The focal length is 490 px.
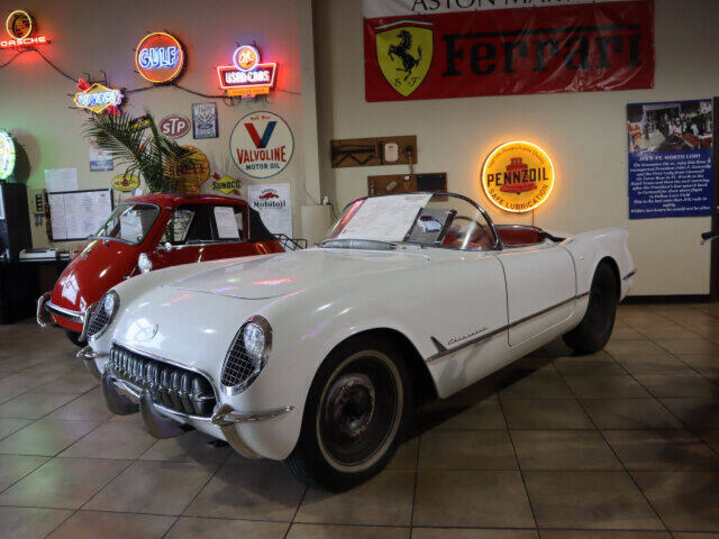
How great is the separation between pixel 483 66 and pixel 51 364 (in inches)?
214

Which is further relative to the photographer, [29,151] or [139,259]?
[29,151]

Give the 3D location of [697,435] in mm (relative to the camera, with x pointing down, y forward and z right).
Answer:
(808, 2391, 1643)

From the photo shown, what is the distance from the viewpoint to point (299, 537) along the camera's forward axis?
1.75 meters

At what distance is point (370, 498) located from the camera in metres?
1.96

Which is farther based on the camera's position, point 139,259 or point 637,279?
point 637,279

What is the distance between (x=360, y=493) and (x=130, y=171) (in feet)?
19.4

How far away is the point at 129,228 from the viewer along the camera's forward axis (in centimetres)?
434

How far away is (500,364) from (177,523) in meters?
1.68

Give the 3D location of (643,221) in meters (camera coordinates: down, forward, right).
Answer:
(-0.57, 5.82, 3.36)

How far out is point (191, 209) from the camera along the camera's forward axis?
14.7ft

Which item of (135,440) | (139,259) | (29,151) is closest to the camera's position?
(135,440)

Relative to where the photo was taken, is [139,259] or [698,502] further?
[139,259]

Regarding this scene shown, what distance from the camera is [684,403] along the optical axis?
2789 mm

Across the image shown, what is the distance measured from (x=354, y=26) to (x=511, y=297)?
472 cm

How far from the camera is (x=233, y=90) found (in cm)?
631

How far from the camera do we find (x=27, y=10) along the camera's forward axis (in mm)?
6758

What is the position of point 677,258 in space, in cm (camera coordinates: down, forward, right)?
(-13, 581, 376)

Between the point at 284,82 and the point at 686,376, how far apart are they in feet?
17.5

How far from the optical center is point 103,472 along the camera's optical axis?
227cm

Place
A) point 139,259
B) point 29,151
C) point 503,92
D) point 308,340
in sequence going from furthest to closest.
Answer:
1. point 29,151
2. point 503,92
3. point 139,259
4. point 308,340

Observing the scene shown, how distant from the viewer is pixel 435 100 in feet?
19.5

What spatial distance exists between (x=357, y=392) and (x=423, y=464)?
1.74 feet
